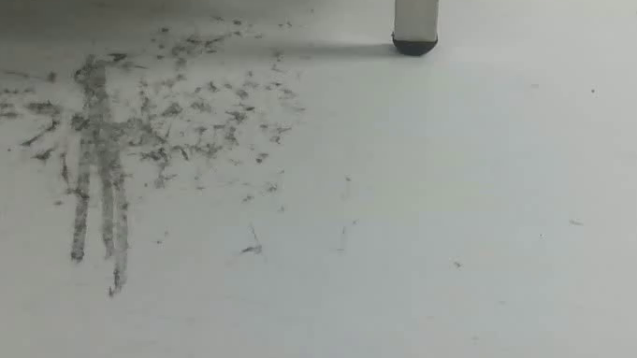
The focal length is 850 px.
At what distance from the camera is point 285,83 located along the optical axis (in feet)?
1.274

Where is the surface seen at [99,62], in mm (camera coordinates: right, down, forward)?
(-98, -52, 403)

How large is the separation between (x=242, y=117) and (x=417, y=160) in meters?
0.078

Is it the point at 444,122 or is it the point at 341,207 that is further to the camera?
the point at 444,122

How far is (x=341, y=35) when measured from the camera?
1.381 feet

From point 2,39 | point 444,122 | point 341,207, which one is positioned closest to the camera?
point 341,207

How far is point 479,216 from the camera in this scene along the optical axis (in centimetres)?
31.8

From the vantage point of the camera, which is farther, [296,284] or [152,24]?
[152,24]

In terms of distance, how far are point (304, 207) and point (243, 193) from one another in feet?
0.080

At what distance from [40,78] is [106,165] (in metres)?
0.073

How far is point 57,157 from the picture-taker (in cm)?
34.8

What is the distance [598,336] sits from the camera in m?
0.272

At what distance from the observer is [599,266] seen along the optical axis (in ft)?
0.973

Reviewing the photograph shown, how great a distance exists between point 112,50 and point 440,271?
0.657ft

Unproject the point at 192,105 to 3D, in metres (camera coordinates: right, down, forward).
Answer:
(-0.053, -0.031, 0.375)

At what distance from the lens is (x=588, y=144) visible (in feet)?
1.151

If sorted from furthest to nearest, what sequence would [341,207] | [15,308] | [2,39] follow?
[2,39], [341,207], [15,308]

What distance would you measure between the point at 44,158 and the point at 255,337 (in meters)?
0.127

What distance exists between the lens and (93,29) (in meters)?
0.425

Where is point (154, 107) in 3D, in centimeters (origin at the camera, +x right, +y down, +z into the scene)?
(-6.9, -3.0, 37.4)

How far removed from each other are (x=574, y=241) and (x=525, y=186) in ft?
0.113

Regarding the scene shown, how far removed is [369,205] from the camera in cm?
32.4

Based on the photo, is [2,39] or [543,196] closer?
[543,196]
